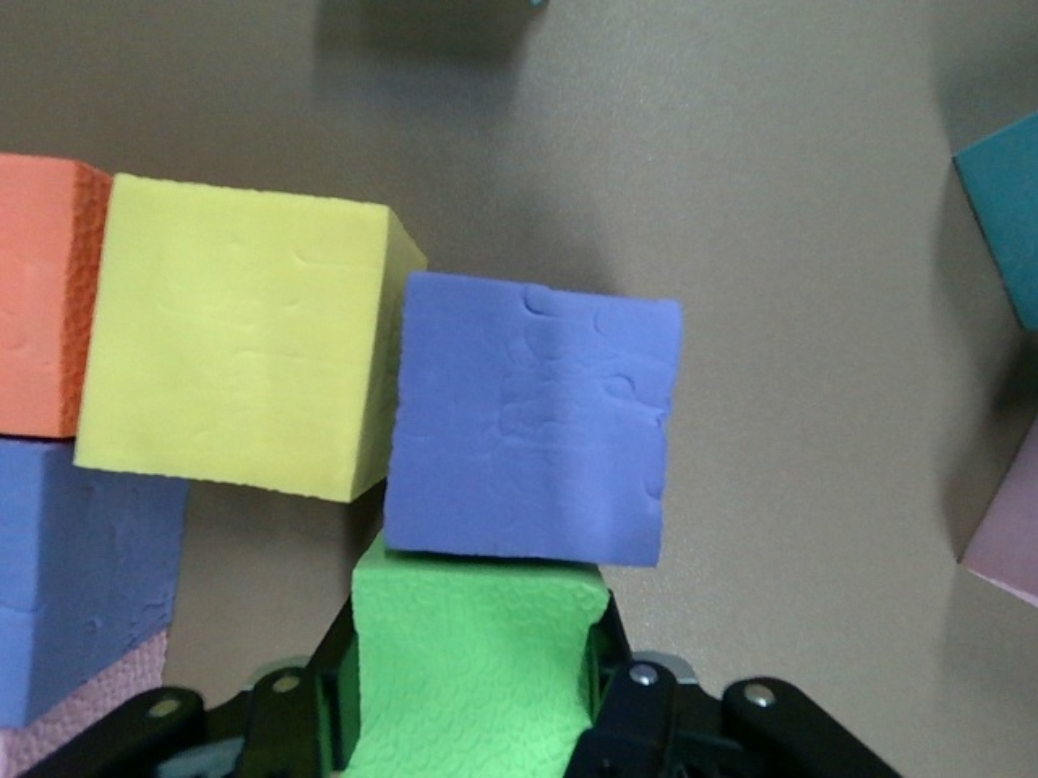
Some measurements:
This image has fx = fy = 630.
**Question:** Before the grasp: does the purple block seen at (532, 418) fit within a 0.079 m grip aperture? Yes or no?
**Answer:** Yes

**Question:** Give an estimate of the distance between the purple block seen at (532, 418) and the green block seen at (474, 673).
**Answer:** Just about 0.055 m.

